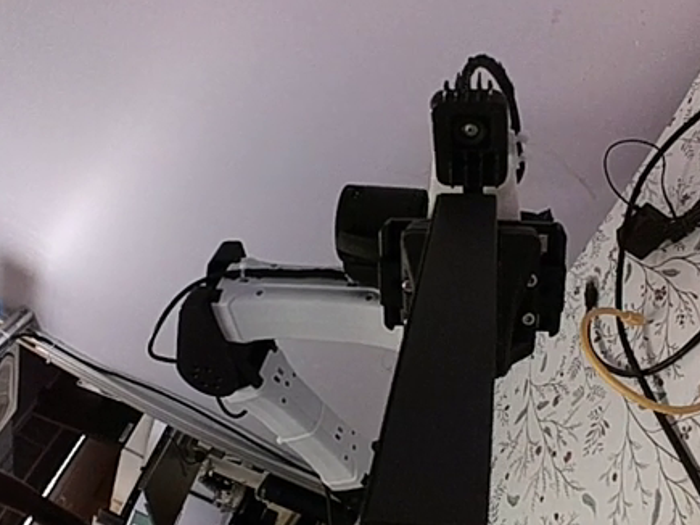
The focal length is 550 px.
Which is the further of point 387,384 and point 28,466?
point 28,466

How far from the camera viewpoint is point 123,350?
89.8 centimetres

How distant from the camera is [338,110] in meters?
0.681

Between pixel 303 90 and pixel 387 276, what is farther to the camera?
pixel 303 90

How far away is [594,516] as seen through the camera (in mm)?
390

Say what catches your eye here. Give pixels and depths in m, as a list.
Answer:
- switch [443,438]: 0.114 m

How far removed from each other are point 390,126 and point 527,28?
0.213 m

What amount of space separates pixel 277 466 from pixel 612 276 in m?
0.648

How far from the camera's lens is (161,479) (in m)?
1.031

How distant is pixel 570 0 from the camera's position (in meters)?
0.581

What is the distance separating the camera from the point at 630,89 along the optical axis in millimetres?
615

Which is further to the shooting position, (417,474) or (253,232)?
(253,232)

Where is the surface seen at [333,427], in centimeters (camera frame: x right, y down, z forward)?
(-1.9, 17.9, 57.9)

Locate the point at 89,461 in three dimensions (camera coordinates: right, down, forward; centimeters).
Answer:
(-267.6, 196.2, 489.8)

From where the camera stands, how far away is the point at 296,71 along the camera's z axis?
0.665 metres

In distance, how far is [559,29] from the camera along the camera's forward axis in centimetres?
59.8

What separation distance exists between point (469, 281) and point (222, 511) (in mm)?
3972

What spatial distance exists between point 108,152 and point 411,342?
2.376 ft
